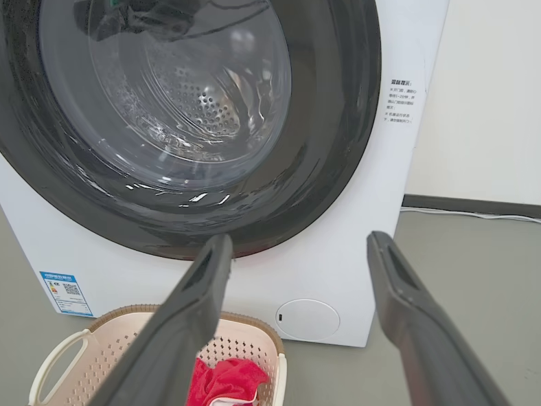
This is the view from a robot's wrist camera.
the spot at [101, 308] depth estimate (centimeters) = 65.9
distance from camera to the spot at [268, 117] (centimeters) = 46.0
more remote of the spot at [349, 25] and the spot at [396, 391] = spot at [396, 391]
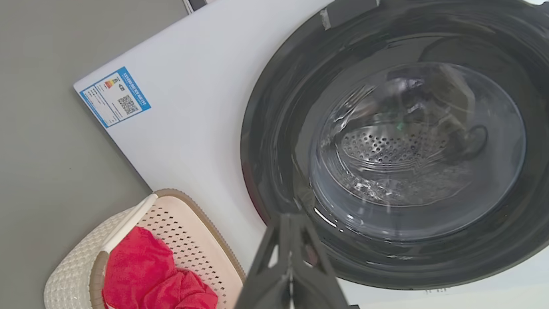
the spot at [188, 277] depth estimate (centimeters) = 59.9
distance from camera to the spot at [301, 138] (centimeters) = 52.1
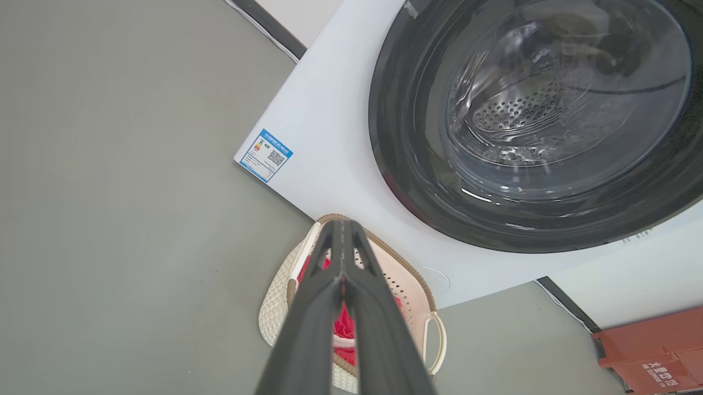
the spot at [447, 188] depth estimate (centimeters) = 54.1
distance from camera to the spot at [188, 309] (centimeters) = 46.5
